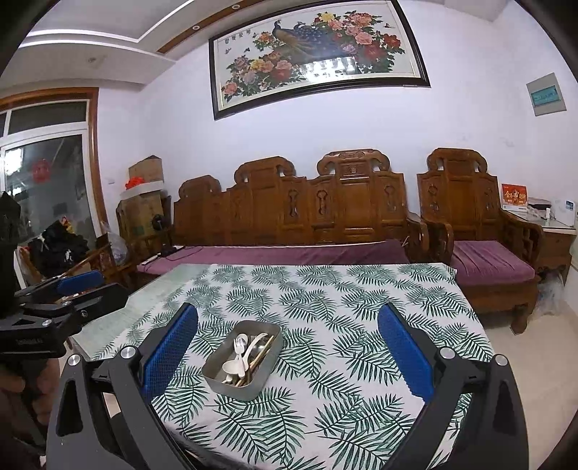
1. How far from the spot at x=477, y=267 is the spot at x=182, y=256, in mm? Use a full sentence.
The real-world distance between the spot at x=182, y=256 and the spot at x=477, y=267 is approximately 2049 millimetres.
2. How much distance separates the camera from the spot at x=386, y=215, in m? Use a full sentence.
The estimated depth of the spot at x=386, y=215 from the camera is 1.417 metres.
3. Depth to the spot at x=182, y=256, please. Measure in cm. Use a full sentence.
The spot at x=182, y=256 lies at roughly 173.6 centimetres from the camera.
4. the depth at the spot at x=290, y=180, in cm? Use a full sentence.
From where the picture was taken, the spot at x=290, y=180 is about 164.7 centimetres away.
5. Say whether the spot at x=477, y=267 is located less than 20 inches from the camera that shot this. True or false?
false
